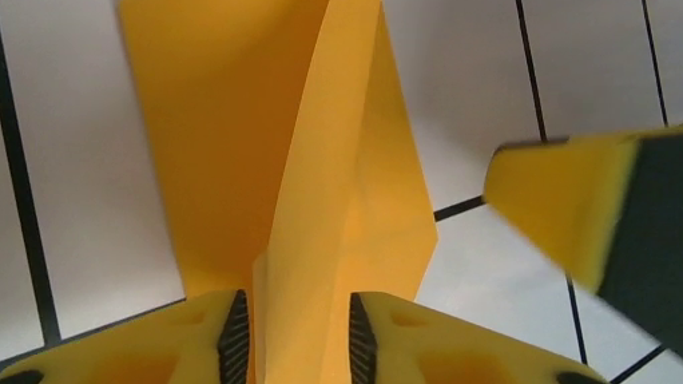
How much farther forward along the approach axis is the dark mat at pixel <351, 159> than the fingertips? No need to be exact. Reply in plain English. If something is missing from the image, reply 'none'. none
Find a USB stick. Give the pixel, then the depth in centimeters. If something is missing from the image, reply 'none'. none
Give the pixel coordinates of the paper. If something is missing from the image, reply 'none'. <267, 119>
